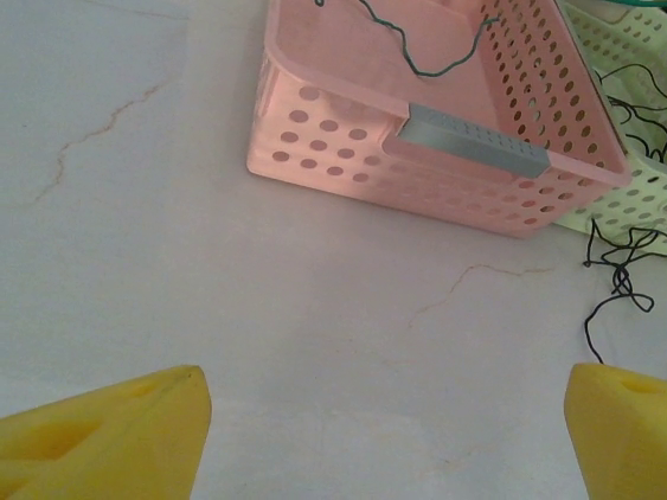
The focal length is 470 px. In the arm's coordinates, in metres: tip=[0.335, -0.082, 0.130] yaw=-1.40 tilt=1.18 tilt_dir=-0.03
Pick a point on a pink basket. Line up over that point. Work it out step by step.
Pink basket: at (391, 185)
Going straight down, the gripper lands at: (255, 482)
Gap right in the picture: about 0.045 m
Gap up in the picture: about 0.142 m
Picture right, in the arm's axes = (cos(yaw), sin(yaw)) = (cos(-1.40), sin(-1.40)) = (0.170, -0.985)
Picture up, in the arm's axes = (-sin(yaw), cos(yaw)) = (0.985, 0.170)
Move = gap right * picture right + gap up * picture up = 0.045 * (0.170, -0.985) + 0.142 * (0.985, 0.170) = (0.148, -0.020) m
Goal = tip + move = (0.335, -0.082) + (0.148, -0.020) = (0.483, -0.102) m
Length of the move = sqrt(0.148^2 + (-0.020)^2) = 0.149 m
Lined up to begin with (within 0.02 m)? 0.149 >= 0.02, so no
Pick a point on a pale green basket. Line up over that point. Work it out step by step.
Pale green basket: at (665, 225)
Going straight down, the gripper lands at: (255, 482)
Gap right in the picture: about 0.253 m
Gap up in the picture: about 0.169 m
Picture right, in the arm's axes = (cos(yaw), sin(yaw)) = (cos(-1.40), sin(-1.40)) = (0.170, -0.985)
Picture up, in the arm's axes = (-sin(yaw), cos(yaw)) = (0.985, 0.170)
Move = gap right * picture right + gap up * picture up = 0.253 * (0.170, -0.985) + 0.169 * (0.985, 0.170) = (0.209, -0.220) m
Goal = tip + move = (0.335, -0.082) + (0.209, -0.220) = (0.544, -0.302) m
Length of the move = sqrt(0.209^2 + (-0.220)^2) = 0.303 m
Lined up to begin with (within 0.02 m)? 0.303 >= 0.02, so no
